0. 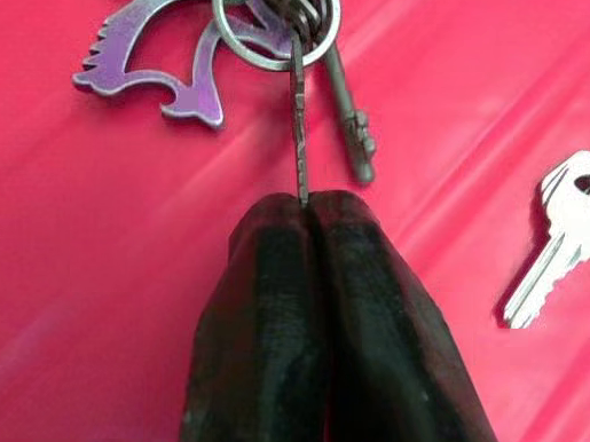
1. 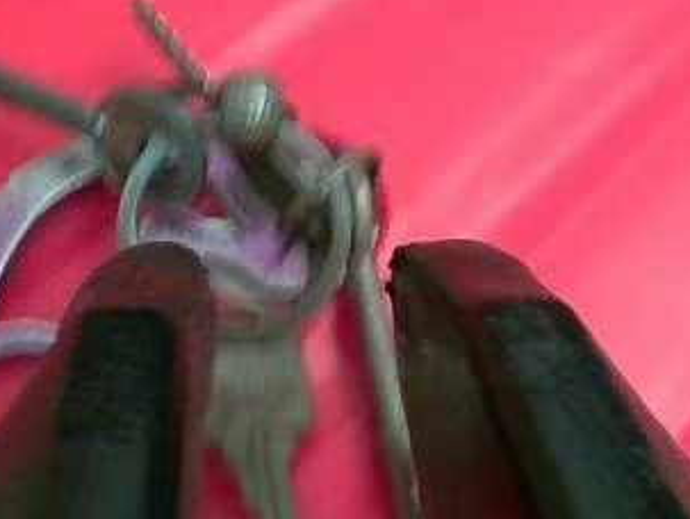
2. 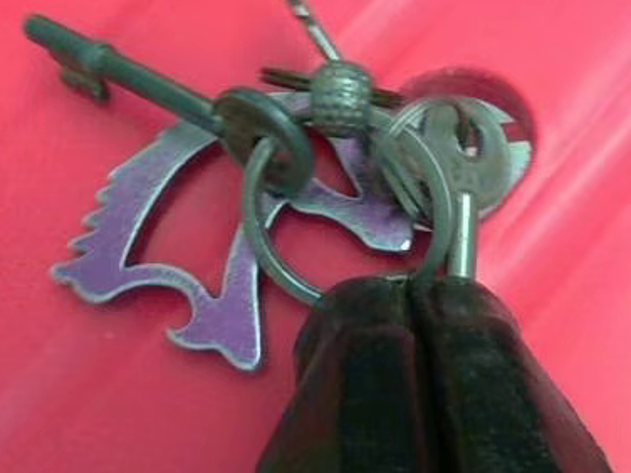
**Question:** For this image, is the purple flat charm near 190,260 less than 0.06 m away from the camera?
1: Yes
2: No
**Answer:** 2

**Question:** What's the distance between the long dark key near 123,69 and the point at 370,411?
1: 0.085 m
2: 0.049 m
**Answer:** 1

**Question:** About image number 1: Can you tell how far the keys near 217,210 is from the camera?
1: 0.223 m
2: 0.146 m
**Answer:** 2

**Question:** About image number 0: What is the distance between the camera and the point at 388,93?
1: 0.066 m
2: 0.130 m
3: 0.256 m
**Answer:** 2

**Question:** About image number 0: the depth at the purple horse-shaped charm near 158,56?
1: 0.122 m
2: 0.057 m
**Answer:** 1

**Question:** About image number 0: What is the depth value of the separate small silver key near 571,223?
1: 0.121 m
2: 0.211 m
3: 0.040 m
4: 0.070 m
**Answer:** 1

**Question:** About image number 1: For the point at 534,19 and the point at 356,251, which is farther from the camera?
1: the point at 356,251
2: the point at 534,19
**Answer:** 2

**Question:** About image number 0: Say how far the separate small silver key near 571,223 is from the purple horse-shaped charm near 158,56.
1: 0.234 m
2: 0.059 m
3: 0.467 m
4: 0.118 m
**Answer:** 4

